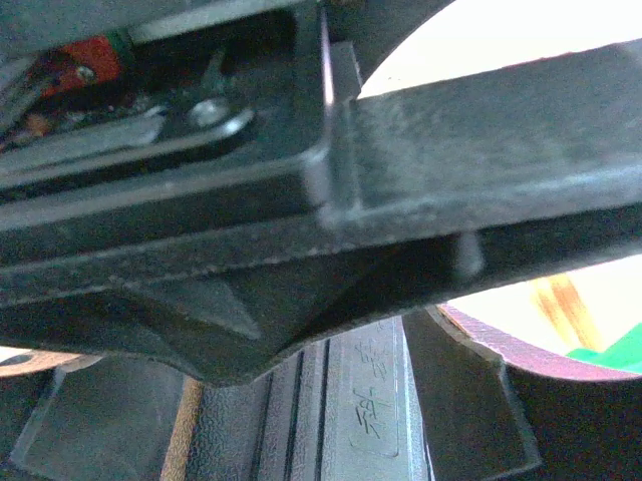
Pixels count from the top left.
Question: Which of the point at (21, 460) and the point at (330, 396) is the camera farther from?
Answer: The point at (330, 396) lies farther out.

Question: Say how much deeper the point at (345, 376) sits than the point at (109, 334).
Answer: That's about 9.8 cm.

Question: camera to the point at (350, 387) distance pls
Answer: It's roughly 15.9 cm from the lens.

Question: Please report the distance between the lens and the point at (433, 463).
Answer: 10.9 cm.

